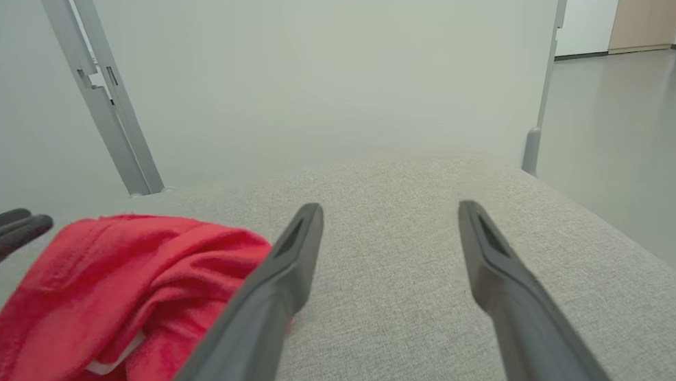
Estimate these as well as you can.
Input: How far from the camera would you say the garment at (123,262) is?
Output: About 0.211 m
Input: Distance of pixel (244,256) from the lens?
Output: About 0.212 m
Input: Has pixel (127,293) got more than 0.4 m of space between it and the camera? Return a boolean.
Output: False
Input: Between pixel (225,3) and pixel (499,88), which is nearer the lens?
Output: Pixel (225,3)
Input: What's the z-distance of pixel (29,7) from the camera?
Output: About 0.600 m
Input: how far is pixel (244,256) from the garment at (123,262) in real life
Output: About 0.068 m
